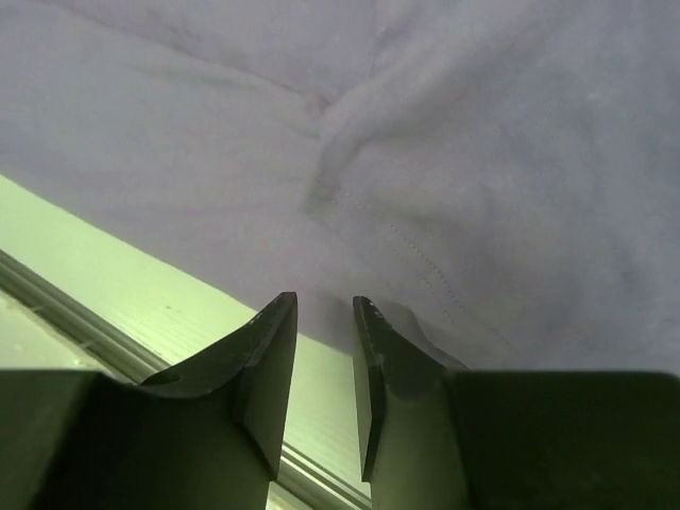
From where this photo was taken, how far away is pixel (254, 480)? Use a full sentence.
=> From the viewpoint of this photo, pixel (254, 480) is 9.1 cm away.
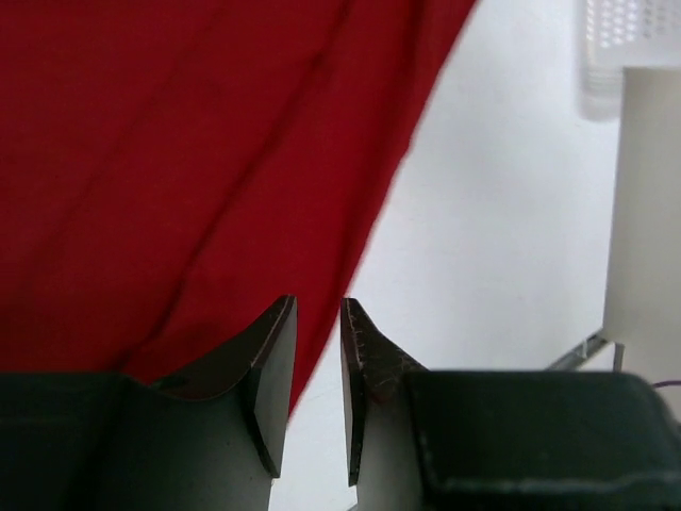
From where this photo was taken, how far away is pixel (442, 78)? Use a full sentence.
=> From the viewpoint of this photo, pixel (442, 78) is 30.0 cm away.
